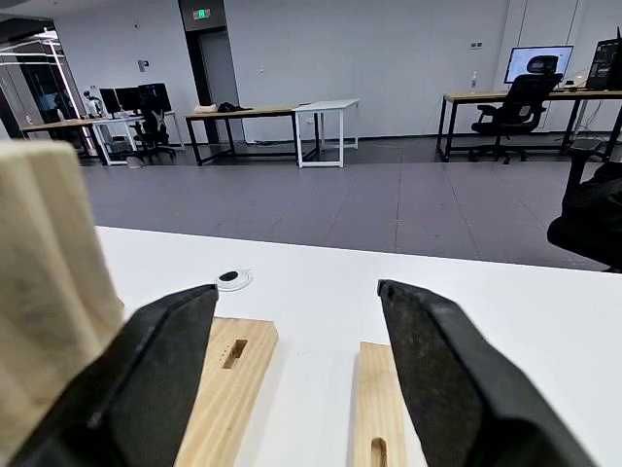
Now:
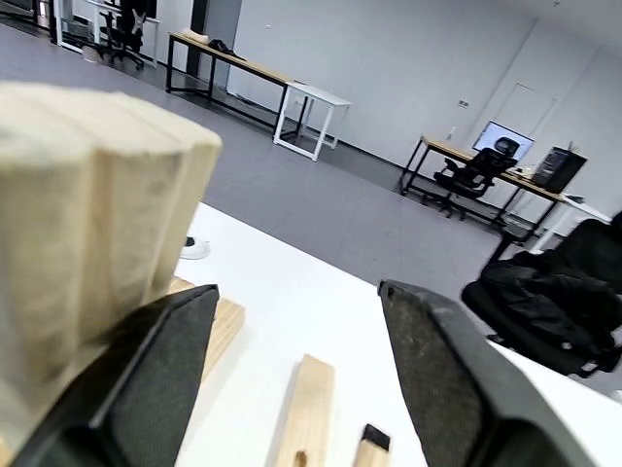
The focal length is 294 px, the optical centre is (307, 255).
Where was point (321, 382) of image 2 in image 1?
[383, 365]
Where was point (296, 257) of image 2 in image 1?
[335, 256]
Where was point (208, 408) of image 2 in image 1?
[278, 418]
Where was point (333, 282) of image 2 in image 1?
[379, 267]
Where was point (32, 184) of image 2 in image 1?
out of view
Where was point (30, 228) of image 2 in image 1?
out of view
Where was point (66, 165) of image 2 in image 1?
out of view
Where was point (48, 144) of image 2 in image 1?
out of view
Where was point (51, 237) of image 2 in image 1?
out of view
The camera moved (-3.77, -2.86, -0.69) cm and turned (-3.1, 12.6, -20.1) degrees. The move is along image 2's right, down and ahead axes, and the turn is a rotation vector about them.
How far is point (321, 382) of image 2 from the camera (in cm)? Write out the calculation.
Same point in image 1: (383, 365)
Lens distortion: small
Corrected for the turn = (383, 365) rotated by (3.1, -12.6, 20.1) degrees = (279, 353)
Parallax in x = 279 − 321 = -42 px
Pixels from centre = 279 − 307 = -28 px
Depth = (focal length × move right − pixels from centre × move ahead) / parallax = (294 × (-3.77) − (-28) × (-0.69)) / (-42) = (-1108.38 − 19.32) / (-42) = -1127.7 / (-42) = 26.9 cm
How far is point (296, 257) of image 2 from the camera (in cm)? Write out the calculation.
Same point in image 1: (335, 256)
Lens distortion: small
Corrected for the turn = (335, 256) rotated by (3.1, -12.6, 20.1) degrees = (272, 239)
Parallax in x = 272 − 296 = -24 px
Pixels from centre = 272 − 307 = -35 px
Depth = (focal length × move right − pixels from centre × move ahead) / parallax = (294 × (-3.77) − (-35) × (-0.69)) / (-24) = (-1108.38 − 24.15) / (-24) = -1132.53 / (-24) = 47.2 cm
